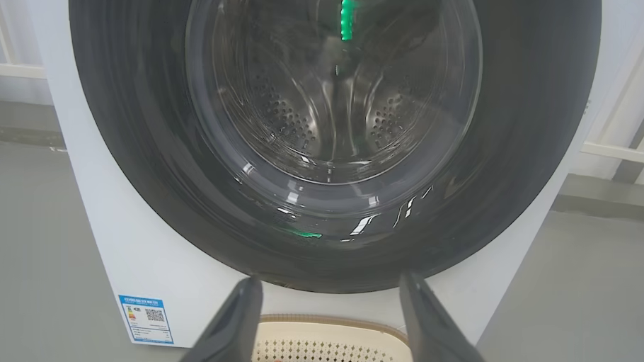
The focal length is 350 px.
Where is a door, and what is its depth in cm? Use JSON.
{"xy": [526, 151], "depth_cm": 35.3}
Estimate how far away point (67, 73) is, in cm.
34.5
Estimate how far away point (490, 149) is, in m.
0.361
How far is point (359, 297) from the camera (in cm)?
52.3
